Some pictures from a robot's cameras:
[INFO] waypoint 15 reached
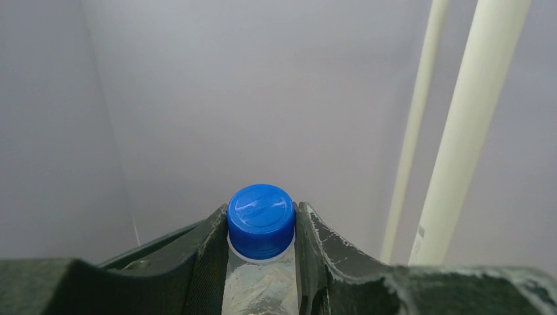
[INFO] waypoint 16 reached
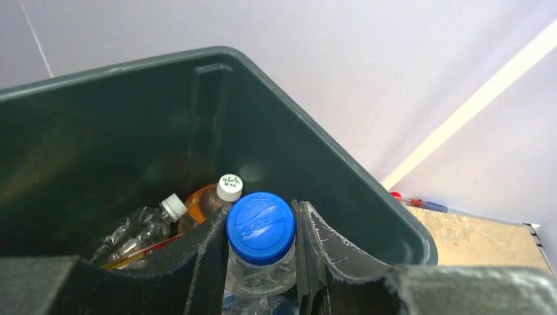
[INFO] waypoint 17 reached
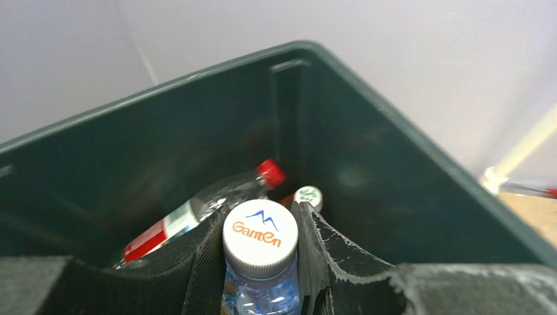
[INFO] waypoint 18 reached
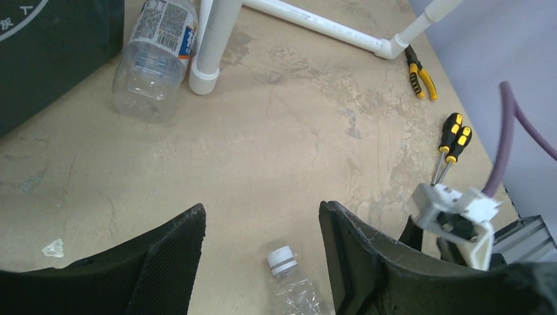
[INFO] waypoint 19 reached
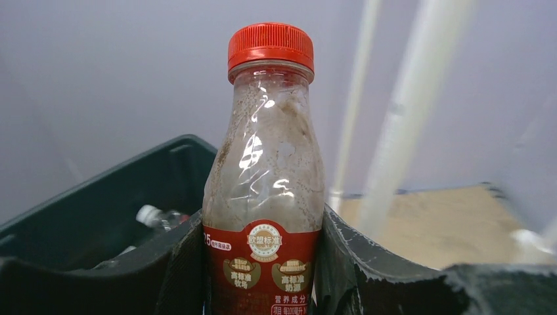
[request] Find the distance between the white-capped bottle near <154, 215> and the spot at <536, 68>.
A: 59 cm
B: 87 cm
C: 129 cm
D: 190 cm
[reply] B
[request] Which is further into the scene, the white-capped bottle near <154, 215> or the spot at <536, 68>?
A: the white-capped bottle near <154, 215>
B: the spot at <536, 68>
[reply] B
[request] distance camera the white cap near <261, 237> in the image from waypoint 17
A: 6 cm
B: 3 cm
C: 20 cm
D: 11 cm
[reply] D
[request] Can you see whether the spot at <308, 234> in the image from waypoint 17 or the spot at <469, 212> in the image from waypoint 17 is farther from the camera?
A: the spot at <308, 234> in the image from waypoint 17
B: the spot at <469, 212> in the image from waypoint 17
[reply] B
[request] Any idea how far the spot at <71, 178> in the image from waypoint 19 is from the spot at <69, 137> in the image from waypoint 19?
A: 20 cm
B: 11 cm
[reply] B
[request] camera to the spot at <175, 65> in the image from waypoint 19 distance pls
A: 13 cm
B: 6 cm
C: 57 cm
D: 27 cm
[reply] C
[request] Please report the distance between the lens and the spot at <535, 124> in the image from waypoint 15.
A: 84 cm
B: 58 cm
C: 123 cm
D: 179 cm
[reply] B
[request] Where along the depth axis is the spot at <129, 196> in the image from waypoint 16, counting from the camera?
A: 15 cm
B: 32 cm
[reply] B
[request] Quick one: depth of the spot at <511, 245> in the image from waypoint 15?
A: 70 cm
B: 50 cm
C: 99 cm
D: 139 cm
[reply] A
